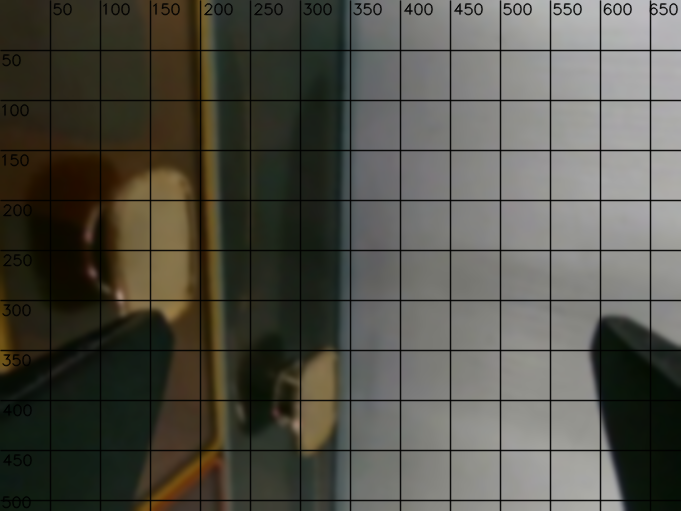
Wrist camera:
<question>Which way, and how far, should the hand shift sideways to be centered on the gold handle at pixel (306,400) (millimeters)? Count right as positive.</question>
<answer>-31</answer>
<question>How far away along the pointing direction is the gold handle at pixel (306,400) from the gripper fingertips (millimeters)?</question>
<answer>43</answer>
